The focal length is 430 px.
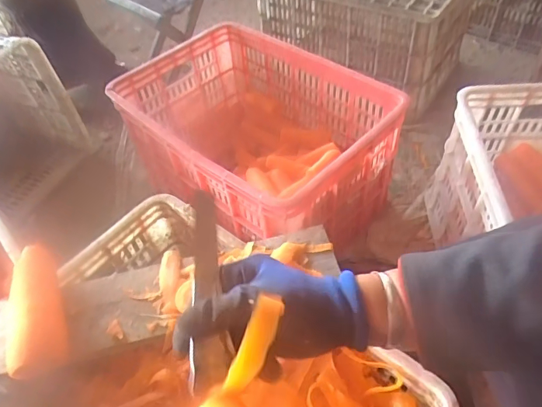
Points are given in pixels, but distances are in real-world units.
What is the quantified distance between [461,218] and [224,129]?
57.8 cm

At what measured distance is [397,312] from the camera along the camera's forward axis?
326 millimetres

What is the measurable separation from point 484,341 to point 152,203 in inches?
20.06

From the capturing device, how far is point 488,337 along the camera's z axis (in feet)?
1.015

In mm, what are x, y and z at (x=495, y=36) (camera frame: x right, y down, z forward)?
(680, -504, 1310)

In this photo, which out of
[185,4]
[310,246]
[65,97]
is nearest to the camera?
[310,246]

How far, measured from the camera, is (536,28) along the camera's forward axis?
123.6cm

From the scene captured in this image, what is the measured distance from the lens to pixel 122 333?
1.686ft

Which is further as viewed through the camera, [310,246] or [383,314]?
[310,246]

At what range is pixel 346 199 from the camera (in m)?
0.793

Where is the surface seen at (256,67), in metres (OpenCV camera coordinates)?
(-0.034, -0.323, 1.032)

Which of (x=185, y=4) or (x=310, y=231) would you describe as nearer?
(x=310, y=231)

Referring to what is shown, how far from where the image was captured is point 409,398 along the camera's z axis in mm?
493

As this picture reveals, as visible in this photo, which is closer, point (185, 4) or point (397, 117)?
point (397, 117)

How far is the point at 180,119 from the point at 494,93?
64.4cm

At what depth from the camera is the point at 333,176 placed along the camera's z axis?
66.5cm

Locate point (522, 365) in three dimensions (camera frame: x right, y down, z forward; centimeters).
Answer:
(18.2, 11.7, 31.2)

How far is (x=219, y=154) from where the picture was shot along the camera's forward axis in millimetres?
1099

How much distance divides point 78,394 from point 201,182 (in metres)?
0.388

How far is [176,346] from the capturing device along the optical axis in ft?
1.138

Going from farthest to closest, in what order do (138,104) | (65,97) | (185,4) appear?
(185,4), (65,97), (138,104)

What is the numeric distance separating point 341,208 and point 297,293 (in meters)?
0.477

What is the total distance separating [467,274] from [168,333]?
0.347 meters
